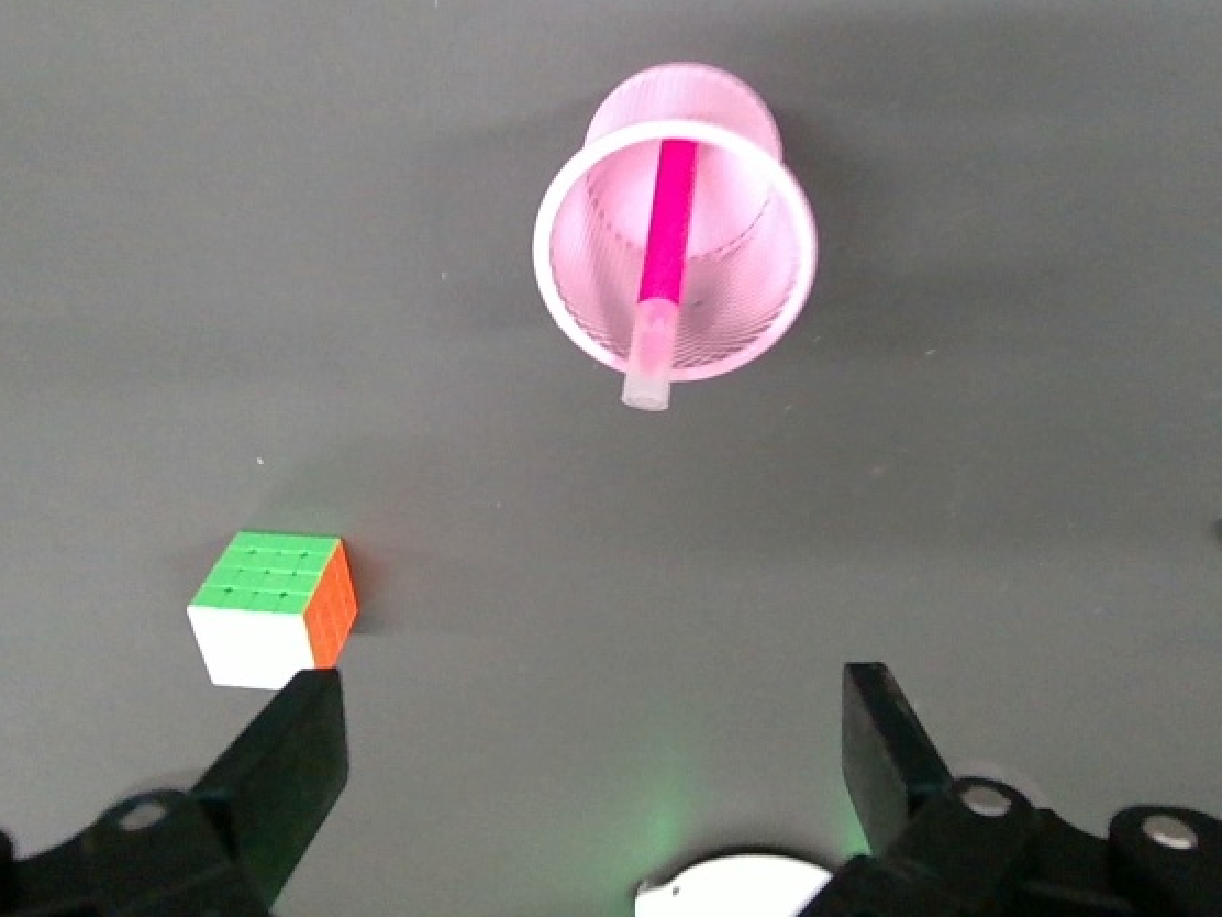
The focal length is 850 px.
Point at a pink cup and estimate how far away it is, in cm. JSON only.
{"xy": [743, 236], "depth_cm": 36.1}
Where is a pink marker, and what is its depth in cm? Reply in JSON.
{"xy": [667, 251], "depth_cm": 29.7}
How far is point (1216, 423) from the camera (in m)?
0.407
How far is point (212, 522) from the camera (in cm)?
47.7
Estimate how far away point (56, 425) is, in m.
0.445
